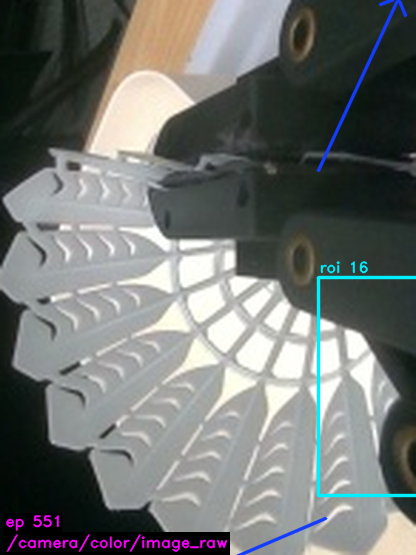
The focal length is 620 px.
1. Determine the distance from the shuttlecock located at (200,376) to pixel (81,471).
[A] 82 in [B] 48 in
B
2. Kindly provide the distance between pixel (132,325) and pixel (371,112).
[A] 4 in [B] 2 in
A
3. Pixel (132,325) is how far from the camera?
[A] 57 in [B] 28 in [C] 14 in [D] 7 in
D
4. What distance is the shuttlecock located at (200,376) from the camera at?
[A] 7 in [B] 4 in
A
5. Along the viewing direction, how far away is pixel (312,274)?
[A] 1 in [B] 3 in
B
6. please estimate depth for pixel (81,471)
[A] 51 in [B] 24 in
A
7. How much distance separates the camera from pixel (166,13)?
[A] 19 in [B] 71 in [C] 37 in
A
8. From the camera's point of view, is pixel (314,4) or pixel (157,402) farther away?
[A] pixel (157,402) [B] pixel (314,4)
A
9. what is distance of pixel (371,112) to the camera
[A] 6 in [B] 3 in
B
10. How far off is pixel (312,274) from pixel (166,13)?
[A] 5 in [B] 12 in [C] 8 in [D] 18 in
D
